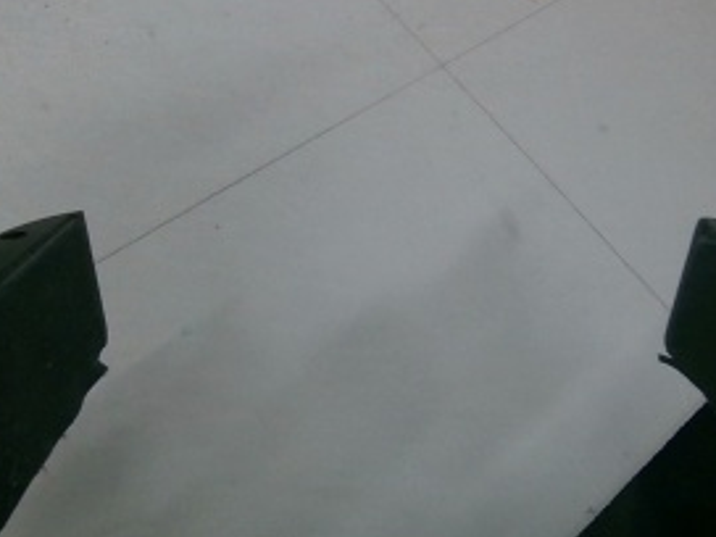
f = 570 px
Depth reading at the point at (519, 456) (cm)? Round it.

12

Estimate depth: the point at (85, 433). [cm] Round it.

11

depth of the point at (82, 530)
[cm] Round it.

10

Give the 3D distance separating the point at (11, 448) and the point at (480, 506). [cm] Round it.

9

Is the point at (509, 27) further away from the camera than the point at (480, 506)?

Yes.

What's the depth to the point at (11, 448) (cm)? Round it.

6

